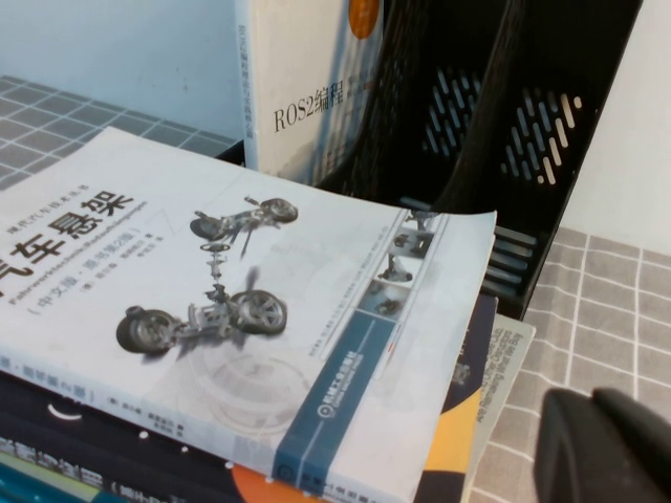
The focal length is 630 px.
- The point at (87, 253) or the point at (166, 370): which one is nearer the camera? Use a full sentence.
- Looking at the point at (87, 253) and the point at (166, 370), the camera sits closer to the point at (166, 370).
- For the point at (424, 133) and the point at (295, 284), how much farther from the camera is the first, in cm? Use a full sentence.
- The additional distance from the camera to the point at (424, 133), beyond the point at (295, 284), is 30.8 centimeters.
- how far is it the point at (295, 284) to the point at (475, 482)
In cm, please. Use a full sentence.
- The real-world distance between the point at (295, 284) and the point at (475, 482) is approximately 17.8 centimeters.
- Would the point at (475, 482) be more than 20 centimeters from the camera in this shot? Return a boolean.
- True
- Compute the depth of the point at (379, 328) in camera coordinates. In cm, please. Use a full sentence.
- The photo places the point at (379, 328) at a depth of 29.8 centimeters.
